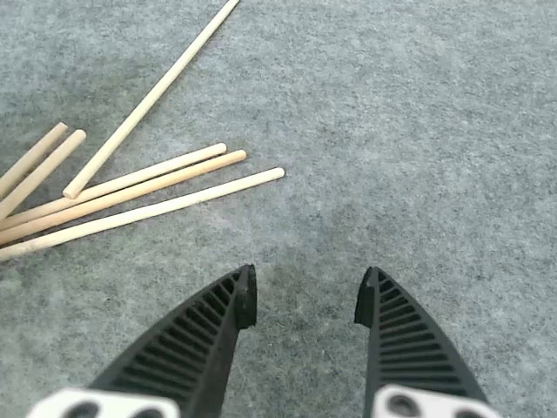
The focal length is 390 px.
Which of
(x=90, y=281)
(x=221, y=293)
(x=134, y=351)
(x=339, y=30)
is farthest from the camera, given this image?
(x=339, y=30)

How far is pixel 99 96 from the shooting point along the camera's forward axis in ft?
0.68

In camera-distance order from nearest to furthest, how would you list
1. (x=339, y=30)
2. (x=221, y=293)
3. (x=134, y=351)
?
(x=134, y=351)
(x=221, y=293)
(x=339, y=30)

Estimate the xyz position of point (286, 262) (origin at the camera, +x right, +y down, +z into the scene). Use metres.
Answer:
(0.005, 0.026, 0.179)

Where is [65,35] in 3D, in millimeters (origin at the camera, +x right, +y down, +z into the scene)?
(-119, -96, 225)

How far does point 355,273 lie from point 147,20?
190 millimetres

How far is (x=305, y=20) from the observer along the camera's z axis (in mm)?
256

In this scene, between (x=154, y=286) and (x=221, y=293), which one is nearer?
(x=221, y=293)

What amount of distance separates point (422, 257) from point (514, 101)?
0.13 meters

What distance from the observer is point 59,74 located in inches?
8.34

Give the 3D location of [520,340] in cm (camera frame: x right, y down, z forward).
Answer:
(10.9, 6.0, 17.6)

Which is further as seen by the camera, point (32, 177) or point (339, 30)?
point (339, 30)

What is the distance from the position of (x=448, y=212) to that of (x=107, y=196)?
0.17 metres

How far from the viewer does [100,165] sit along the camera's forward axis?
187mm

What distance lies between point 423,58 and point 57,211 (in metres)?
0.23

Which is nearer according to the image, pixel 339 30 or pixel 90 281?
pixel 90 281

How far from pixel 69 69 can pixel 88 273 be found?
11.7 centimetres

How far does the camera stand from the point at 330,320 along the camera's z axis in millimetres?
170

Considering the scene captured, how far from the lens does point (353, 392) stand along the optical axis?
158 mm

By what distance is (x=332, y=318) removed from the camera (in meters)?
0.17

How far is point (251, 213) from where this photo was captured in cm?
18.7

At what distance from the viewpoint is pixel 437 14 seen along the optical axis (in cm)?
27.7

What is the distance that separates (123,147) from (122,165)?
0.035 ft
